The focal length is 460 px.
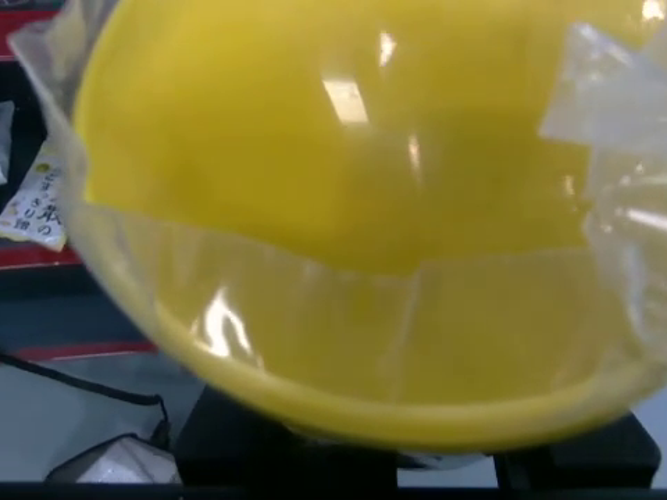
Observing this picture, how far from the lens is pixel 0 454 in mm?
1079

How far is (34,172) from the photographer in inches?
31.42

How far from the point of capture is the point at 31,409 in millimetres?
1115

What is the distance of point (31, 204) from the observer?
2.522ft

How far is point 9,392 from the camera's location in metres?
1.129

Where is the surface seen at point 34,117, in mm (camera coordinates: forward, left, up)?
(879, 563, 250)

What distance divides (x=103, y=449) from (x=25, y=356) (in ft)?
1.304

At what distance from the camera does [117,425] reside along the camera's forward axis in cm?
111.0

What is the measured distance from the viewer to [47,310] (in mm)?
1147

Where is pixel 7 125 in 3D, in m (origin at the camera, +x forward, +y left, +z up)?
(0.854, 0.594, 0.227)

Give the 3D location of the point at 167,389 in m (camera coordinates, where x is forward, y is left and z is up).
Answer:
(1.159, 0.415, -0.352)

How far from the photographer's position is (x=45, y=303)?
3.781 feet

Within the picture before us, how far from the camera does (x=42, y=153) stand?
0.818m

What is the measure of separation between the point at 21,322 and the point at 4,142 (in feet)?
1.661
